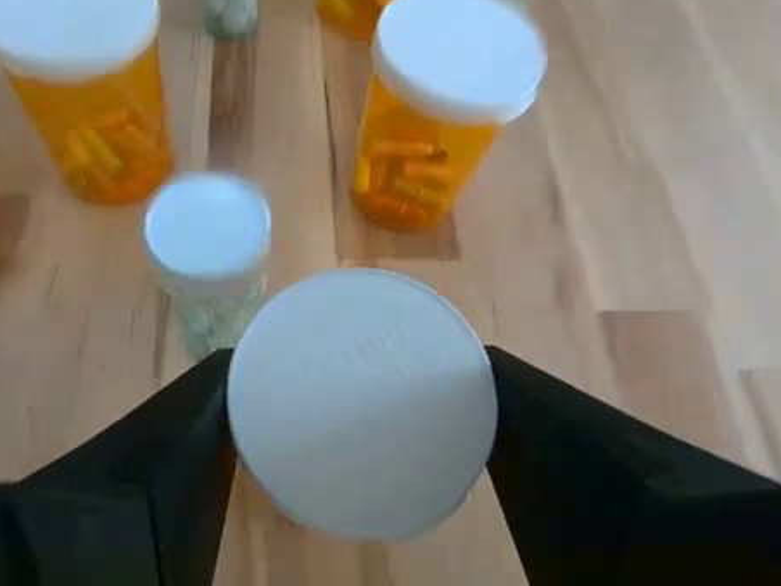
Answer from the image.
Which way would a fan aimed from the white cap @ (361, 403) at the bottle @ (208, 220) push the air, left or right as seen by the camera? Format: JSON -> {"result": "left"}
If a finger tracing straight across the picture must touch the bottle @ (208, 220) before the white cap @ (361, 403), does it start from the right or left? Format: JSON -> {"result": "left"}
